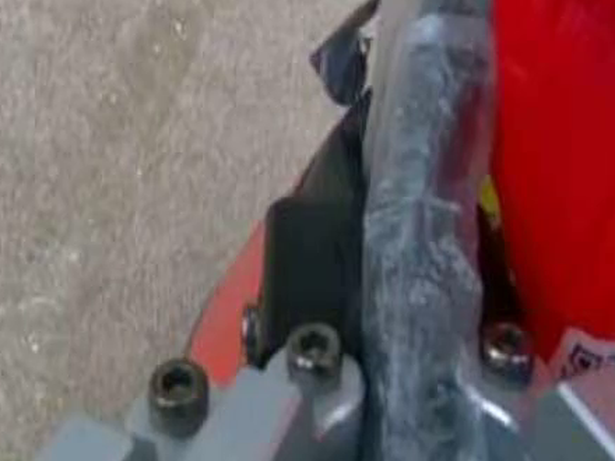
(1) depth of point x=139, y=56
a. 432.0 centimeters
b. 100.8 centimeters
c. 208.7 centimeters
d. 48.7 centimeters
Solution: d. 48.7 centimeters
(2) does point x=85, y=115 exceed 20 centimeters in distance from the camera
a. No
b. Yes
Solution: b. Yes
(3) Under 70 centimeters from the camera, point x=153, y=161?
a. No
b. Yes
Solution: b. Yes
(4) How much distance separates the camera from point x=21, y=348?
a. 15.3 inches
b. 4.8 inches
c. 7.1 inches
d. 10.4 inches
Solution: a. 15.3 inches
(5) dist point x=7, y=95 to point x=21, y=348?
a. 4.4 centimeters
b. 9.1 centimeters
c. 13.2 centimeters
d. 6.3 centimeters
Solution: c. 13.2 centimeters
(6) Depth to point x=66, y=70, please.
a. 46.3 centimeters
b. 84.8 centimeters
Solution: a. 46.3 centimeters
